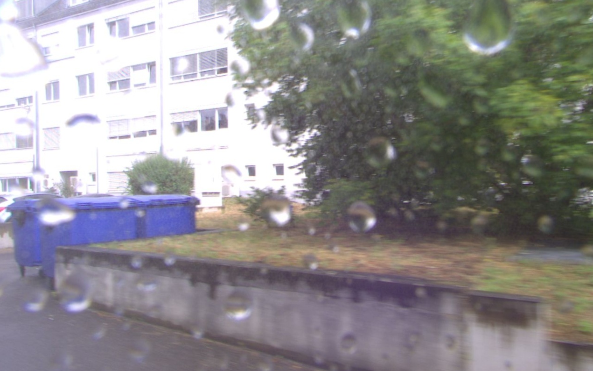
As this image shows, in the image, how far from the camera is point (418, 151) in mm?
5435

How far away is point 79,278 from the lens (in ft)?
19.5

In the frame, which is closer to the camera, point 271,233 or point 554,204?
point 554,204

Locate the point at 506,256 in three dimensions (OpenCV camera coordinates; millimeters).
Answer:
(2244, 724, 4806)

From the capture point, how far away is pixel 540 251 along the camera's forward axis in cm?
507

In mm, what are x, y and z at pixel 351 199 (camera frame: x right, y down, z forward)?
(777, 189, 6397)

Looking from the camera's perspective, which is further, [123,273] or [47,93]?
[47,93]

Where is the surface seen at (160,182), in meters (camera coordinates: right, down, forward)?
(-5.95, -0.13, 20.29)

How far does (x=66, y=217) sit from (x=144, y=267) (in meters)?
2.12

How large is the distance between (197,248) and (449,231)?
4.15m

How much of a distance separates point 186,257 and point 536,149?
4248 millimetres

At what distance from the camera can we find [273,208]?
857 centimetres

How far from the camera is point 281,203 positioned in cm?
835

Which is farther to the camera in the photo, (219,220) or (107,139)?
(107,139)

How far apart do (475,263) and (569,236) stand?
281 centimetres

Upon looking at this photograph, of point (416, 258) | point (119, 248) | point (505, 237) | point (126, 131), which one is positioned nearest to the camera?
point (416, 258)

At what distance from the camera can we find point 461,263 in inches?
175

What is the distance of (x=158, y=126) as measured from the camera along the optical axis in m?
27.0

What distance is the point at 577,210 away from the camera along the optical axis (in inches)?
250

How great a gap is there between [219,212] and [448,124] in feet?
39.7

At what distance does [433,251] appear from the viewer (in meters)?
5.11

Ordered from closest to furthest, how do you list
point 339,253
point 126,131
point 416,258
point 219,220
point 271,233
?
point 416,258, point 339,253, point 271,233, point 219,220, point 126,131

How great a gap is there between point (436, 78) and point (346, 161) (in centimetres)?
339
